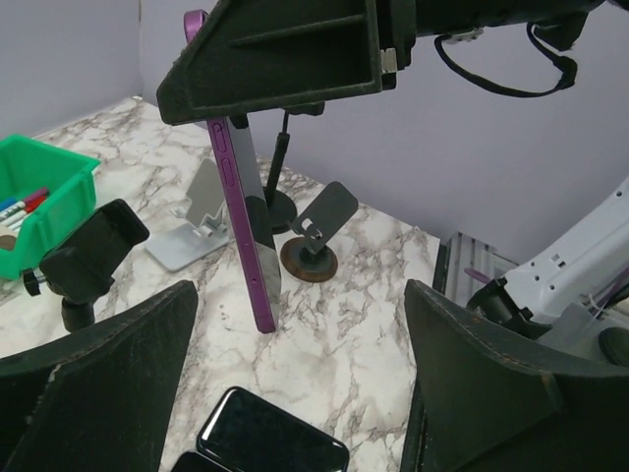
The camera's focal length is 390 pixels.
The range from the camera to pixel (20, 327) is 16.3 in.
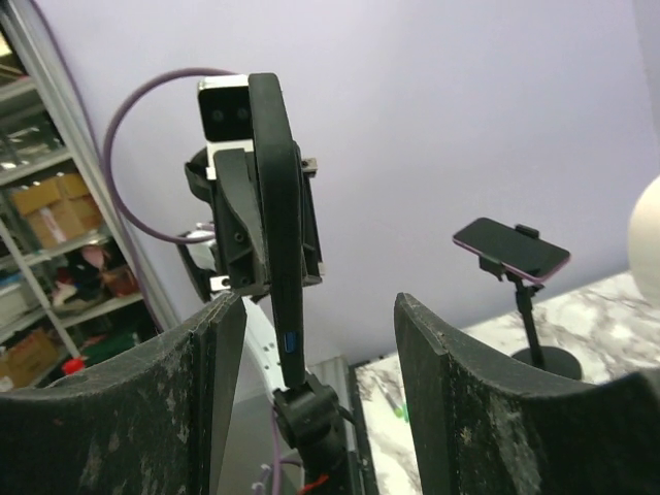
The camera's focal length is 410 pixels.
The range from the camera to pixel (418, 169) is 31.0 in.
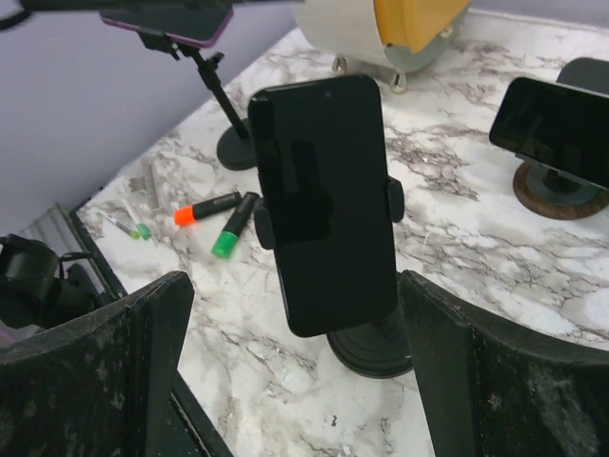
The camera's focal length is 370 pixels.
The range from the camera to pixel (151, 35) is 16.2 in.
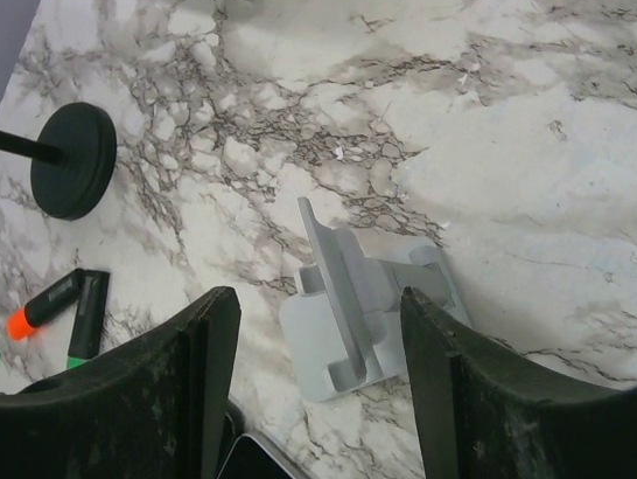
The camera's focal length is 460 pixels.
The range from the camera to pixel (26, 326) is 16.8 in.
